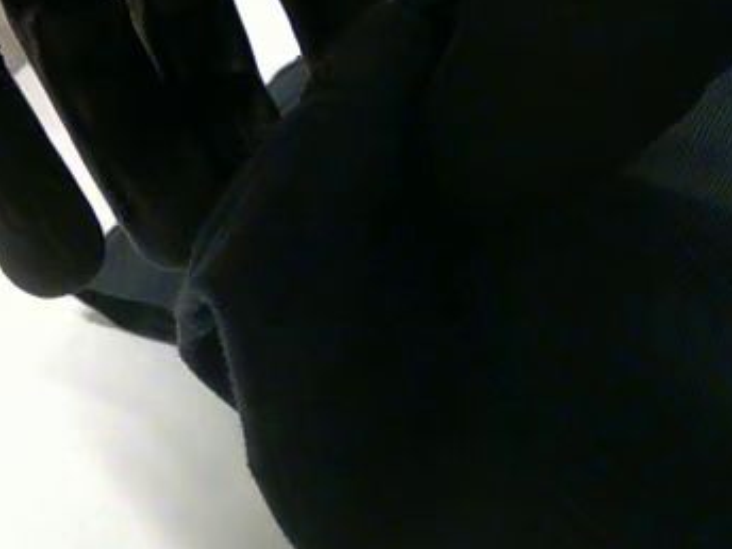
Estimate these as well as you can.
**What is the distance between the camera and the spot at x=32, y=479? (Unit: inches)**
Around 11.0 in.

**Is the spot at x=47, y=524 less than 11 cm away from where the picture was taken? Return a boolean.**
False

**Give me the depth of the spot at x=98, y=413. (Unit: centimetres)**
Around 28.6 cm.

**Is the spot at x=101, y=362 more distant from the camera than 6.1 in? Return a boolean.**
True

